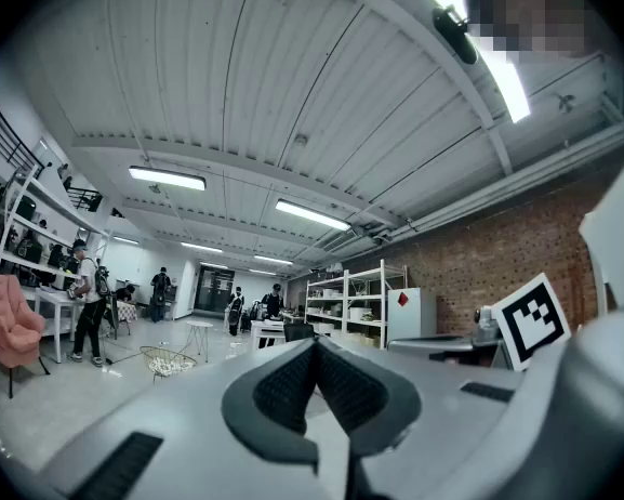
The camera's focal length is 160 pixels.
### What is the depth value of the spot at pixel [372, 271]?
265.7 cm.

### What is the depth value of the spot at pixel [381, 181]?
209.7 cm.

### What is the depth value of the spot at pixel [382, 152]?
165.4 cm.

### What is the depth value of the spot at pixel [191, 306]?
451.9 cm.

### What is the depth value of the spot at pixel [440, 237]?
219.2 cm.

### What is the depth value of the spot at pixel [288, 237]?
391.2 cm.

